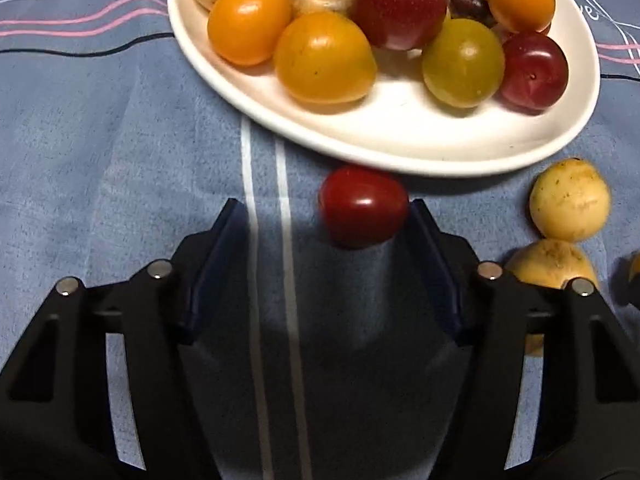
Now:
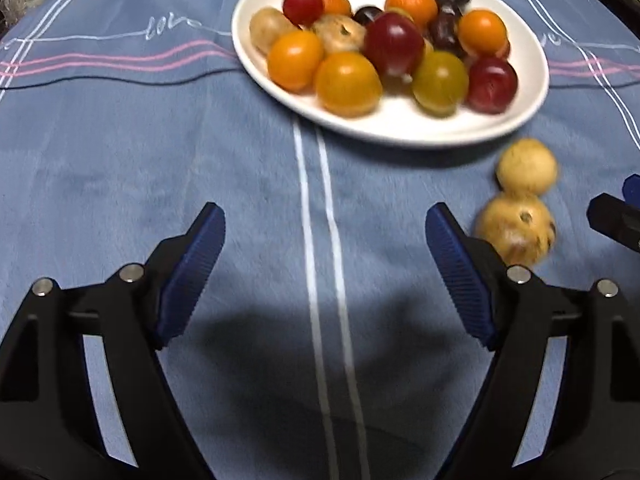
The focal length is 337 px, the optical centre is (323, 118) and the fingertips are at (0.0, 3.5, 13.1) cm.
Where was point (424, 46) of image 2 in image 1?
[443, 7]
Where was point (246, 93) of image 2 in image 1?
[181, 67]
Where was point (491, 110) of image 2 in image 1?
[531, 109]
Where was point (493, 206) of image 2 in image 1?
[525, 259]
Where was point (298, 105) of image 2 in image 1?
[238, 96]
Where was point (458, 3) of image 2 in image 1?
out of view
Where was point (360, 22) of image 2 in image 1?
out of view
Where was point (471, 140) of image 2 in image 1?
[501, 169]
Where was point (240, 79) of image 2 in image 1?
[175, 47]
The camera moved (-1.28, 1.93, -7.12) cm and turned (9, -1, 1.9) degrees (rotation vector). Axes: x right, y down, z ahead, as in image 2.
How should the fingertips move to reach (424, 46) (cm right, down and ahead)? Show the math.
Match in image 1: (443, 7)
Lens distortion: too large to triangulate
Depth by eye ≈ 20.5 cm
Right of the camera ≈ 6.4 cm
Down from the camera ≈ -4.6 cm
Offset = (right, down, depth) - fingertips = (6.4, -4.6, 20.5) - (0.0, 3.5, 13.1) = (6.4, -8.1, 7.4) cm
Between the fingers? no
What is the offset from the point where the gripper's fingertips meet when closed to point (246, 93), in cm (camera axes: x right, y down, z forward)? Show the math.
Match in image 1: (181, 67)
Lens distortion: too large to triangulate
Depth by eye ≈ 22.0 cm
Right of the camera ≈ -5.2 cm
Down from the camera ≈ -1.7 cm
Offset = (right, down, depth) - fingertips = (-5.2, -1.7, 22.0) - (0.0, 3.5, 13.1) = (-5.2, -5.2, 8.9) cm
Between the fingers? no
